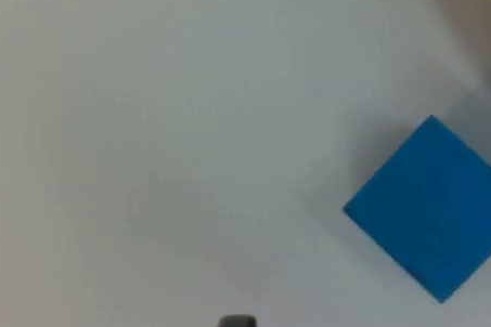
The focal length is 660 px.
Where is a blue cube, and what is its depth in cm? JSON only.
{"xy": [437, 207], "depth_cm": 23.9}
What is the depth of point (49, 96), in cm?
33.0
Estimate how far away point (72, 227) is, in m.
0.32
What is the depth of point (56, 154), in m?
0.33
